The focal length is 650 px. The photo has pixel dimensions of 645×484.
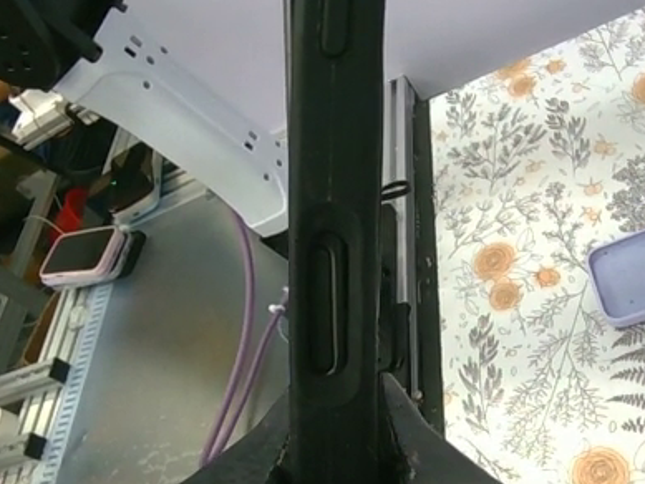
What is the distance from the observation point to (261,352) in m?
0.676

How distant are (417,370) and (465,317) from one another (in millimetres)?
63

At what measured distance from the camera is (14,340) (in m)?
2.347

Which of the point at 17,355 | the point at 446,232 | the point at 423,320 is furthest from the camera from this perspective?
the point at 17,355

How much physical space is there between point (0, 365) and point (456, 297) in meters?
2.138

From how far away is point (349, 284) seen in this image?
81 millimetres

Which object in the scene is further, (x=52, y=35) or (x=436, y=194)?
(x=436, y=194)

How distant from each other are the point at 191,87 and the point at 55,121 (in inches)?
41.13

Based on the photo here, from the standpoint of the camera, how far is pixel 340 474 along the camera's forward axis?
0.274ft

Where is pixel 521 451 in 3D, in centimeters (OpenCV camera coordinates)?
(14.9, 15.6, 46.7)

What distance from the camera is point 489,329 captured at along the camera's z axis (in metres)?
0.544

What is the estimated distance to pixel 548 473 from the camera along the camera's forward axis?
1.465 feet

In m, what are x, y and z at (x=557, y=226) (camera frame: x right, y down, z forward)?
(0.207, -0.014, 0.567)

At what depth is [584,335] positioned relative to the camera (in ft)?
1.616

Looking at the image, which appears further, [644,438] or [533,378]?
[533,378]

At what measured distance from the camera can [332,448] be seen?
83 millimetres

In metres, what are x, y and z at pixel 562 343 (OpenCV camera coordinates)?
(0.190, 0.080, 0.500)

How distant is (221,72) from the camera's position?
2.769 ft

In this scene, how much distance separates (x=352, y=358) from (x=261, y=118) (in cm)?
83.6

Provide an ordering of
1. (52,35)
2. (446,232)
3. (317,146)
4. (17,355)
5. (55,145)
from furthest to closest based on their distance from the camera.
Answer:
(17,355) > (55,145) > (446,232) > (52,35) > (317,146)

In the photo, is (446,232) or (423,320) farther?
(446,232)

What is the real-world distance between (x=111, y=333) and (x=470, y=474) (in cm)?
84.3

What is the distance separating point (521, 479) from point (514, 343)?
0.375 ft
